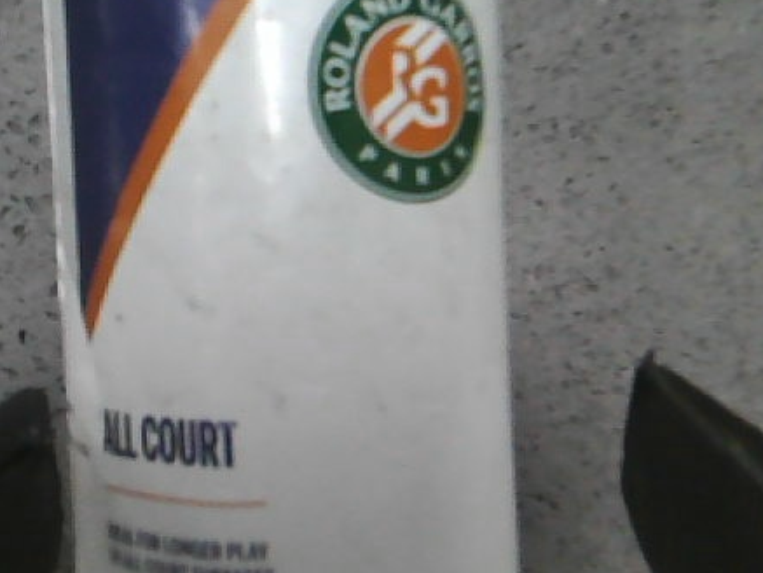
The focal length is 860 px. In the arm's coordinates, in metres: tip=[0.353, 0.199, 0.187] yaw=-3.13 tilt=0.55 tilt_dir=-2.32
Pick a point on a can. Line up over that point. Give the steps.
Can: pixel (271, 27)
Where the gripper would land: (348, 443)
Offset right in the image ≈ -0.012 m
Offset up in the image ≈ 0.054 m
Image right, in the arm's axes = (cos(yaw), sin(yaw)) = (cos(-3.13), sin(-3.13)) = (-1.000, -0.012)
Image up, in the arm's axes = (-sin(yaw), cos(yaw)) = (0.012, -1.000)
Move = offset right × image right + offset up × image up = -0.012 × (-1.000, -0.012) + 0.054 × (0.012, -1.000) = (0.013, -0.054) m
Target = tip + move = (0.353, 0.199) + (0.013, -0.054) = (0.366, 0.145) m
Distance to move = √(0.013² + (-0.054)²) = 0.056 m
Already lined up (within 0.02 m)? 0.056 ≥ 0.02, so no
